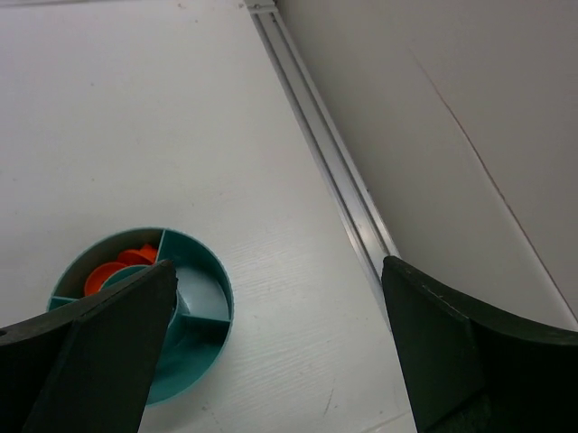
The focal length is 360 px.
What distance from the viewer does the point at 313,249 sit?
0.45 metres

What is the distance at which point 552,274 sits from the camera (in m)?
0.31

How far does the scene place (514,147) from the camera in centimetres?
32.1

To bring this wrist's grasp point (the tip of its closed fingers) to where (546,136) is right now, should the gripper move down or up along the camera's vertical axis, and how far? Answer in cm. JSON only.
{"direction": "up", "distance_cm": 8.8}

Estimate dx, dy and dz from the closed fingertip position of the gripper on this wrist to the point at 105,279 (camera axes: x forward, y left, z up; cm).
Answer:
(18.6, 17.0, -3.8)

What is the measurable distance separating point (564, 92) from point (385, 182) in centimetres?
24.3

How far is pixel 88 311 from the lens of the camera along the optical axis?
8.9 cm

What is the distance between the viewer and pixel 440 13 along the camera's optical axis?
35.8 centimetres

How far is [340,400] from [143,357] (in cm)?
31.9

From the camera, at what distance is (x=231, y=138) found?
1.616 ft

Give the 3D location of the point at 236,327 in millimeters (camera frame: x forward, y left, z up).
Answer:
(391, 60, -120)

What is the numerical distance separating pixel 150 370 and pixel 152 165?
1.237ft

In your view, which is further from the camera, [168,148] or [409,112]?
[168,148]

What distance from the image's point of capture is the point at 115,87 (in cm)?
49.3

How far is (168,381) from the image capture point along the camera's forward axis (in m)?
0.32

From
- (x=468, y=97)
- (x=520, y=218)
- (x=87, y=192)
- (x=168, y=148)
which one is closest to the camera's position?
(x=520, y=218)

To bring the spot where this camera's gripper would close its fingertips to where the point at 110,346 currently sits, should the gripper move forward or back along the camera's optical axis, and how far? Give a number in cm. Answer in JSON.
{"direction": "back", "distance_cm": 5.4}

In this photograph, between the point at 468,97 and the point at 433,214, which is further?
the point at 433,214

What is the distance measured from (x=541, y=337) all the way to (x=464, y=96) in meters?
0.35

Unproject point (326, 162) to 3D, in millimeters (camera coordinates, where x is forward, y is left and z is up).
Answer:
(522, -52, 82)

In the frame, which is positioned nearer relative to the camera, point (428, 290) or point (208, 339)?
point (428, 290)

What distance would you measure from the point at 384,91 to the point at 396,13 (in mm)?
89

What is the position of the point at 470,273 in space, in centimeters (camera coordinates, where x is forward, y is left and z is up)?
(39.7, -20.2, -6.1)

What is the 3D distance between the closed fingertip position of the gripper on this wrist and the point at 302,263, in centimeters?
29.0

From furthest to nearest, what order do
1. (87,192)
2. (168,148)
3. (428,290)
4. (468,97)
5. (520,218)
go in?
(168,148), (87,192), (468,97), (520,218), (428,290)

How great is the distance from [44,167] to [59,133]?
0.05 meters

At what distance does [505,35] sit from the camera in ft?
1.00
